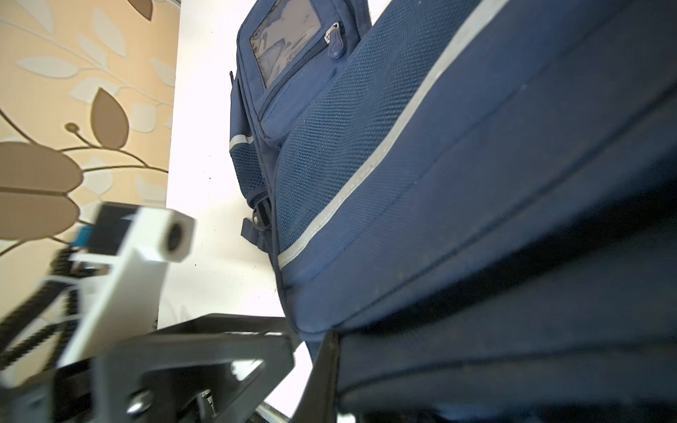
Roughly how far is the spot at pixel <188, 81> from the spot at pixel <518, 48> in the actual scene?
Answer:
roughly 58.2 cm
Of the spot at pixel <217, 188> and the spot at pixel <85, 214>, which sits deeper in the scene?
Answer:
the spot at pixel <85, 214>
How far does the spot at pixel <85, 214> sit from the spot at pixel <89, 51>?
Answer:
roughly 29.3 cm
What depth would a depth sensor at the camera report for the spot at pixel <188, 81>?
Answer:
roughly 47.4 cm
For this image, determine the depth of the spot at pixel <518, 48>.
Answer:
roughly 5.8 cm
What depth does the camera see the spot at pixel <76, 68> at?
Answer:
roughly 43.9 cm
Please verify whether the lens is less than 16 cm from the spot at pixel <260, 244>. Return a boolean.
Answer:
false
